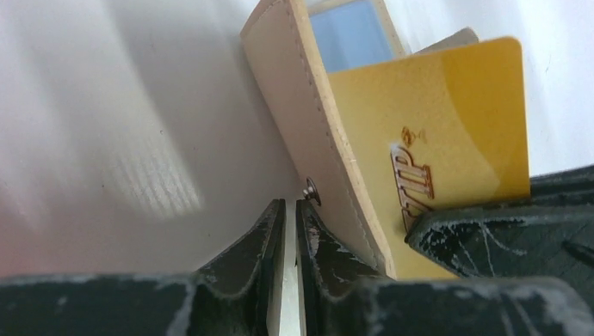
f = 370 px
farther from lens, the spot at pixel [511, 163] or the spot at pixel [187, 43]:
the spot at pixel [187, 43]
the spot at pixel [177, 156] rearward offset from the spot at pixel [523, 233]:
4.1 centimeters
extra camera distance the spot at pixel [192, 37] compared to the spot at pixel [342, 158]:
4.2 centimeters
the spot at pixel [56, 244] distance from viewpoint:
11.0 centimeters
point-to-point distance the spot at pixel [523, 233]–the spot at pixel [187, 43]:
12.0 centimeters
